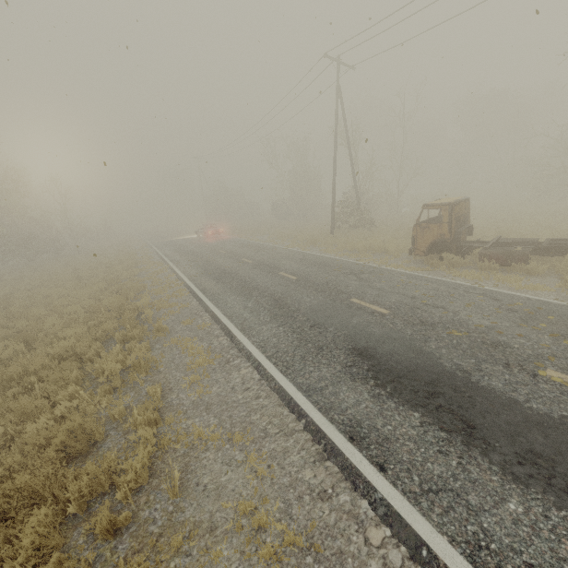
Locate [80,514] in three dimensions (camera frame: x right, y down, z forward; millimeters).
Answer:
(-2656, 3006, 3890)

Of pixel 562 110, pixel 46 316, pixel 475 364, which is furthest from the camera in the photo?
pixel 562 110

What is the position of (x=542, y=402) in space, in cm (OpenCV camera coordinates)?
(383, 175, 434)

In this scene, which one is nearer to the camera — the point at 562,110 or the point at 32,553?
the point at 32,553

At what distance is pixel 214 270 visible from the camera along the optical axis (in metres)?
16.0

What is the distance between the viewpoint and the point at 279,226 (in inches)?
1305

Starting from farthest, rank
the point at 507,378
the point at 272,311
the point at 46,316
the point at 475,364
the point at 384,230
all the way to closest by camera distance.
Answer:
1. the point at 384,230
2. the point at 46,316
3. the point at 272,311
4. the point at 475,364
5. the point at 507,378

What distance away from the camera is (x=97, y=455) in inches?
195

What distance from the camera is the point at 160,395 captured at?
20.5 ft

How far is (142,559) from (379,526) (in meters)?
2.67

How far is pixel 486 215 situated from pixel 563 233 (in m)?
8.38

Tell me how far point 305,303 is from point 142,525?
667 cm

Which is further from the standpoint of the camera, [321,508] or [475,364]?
[475,364]

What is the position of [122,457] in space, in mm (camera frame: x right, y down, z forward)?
(-2607, 2800, 4788)

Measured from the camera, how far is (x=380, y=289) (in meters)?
9.74

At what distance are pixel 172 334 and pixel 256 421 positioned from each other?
5110 mm

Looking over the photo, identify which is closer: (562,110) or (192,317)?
(192,317)

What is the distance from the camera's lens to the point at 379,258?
1485 centimetres

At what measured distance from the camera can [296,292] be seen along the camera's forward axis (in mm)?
10575

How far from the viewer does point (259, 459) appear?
4.39 m

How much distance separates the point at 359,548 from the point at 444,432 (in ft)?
6.22

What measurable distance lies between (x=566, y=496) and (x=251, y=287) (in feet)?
33.3
